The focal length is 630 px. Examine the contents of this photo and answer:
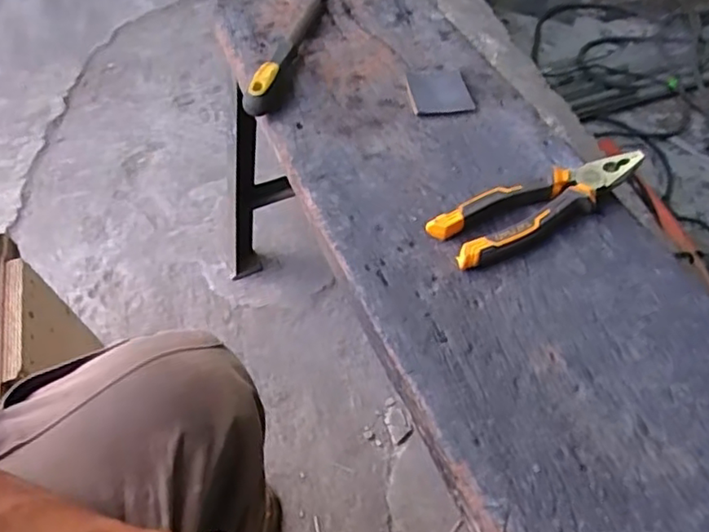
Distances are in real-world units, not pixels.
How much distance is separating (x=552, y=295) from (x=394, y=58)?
0.321 meters

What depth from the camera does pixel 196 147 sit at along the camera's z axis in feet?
3.936

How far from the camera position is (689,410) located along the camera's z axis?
0.418 m

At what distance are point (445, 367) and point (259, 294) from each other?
0.571m

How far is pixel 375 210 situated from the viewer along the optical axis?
0.530m

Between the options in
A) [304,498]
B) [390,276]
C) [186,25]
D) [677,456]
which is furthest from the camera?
[186,25]

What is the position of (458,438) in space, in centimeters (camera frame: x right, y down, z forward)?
(6.8, 11.3, 41.0)

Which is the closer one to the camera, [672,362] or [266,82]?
[672,362]

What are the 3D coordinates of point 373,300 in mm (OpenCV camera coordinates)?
(15, 26, 477)

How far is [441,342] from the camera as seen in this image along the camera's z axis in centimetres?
45.5

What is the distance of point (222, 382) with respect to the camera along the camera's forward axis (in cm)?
37.1

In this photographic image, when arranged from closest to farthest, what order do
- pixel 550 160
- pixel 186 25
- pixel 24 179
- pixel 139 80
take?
pixel 550 160, pixel 24 179, pixel 139 80, pixel 186 25

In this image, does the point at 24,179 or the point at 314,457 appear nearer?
the point at 314,457

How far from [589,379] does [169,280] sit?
0.728 metres

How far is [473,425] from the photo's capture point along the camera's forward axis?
0.414 metres

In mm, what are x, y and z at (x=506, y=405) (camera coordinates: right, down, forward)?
(103, 94, 425)

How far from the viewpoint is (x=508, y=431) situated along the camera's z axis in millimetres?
412

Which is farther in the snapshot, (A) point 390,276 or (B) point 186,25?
(B) point 186,25

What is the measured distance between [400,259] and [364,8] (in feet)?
1.172

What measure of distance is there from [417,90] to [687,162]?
1.168 metres

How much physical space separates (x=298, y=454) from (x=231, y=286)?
290 mm

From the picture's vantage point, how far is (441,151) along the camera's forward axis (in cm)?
58.4

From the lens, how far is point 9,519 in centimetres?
28.5
